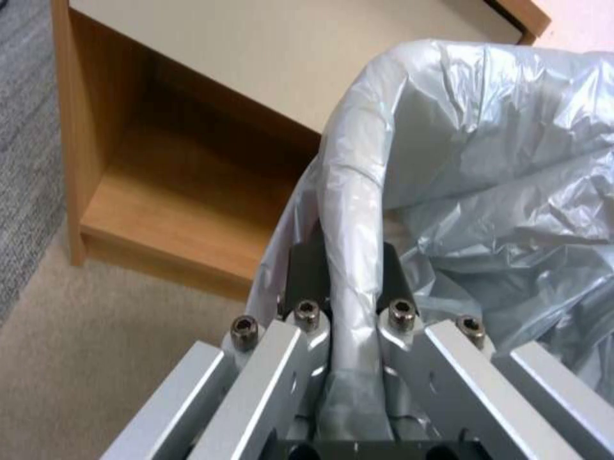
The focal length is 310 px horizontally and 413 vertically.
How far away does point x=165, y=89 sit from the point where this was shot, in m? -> roughly 0.578 m
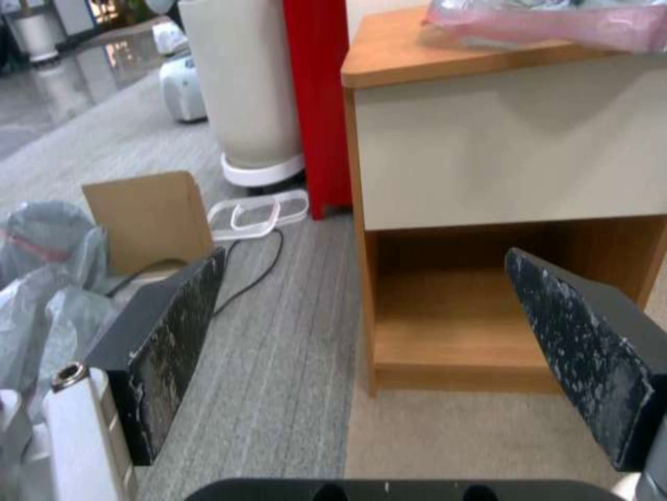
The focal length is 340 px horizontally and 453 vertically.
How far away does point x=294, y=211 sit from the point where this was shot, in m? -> roughly 1.093 m
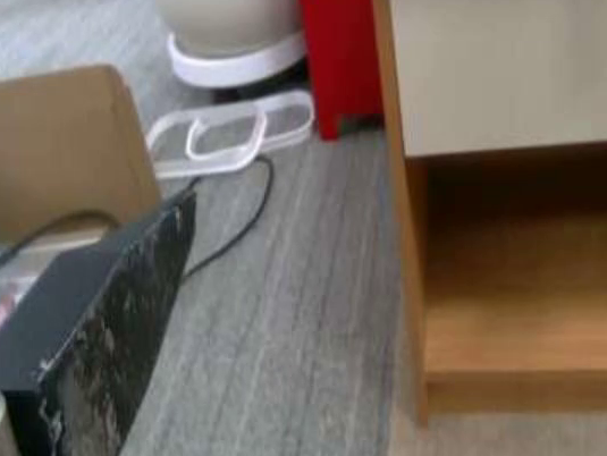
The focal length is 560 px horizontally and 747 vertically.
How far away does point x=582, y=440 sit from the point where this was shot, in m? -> roughly 0.561 m
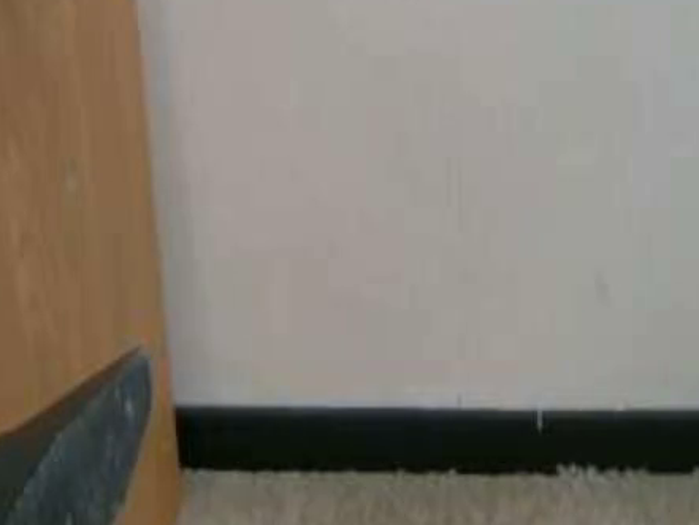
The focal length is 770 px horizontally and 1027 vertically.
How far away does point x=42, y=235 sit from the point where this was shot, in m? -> roughly 0.446 m
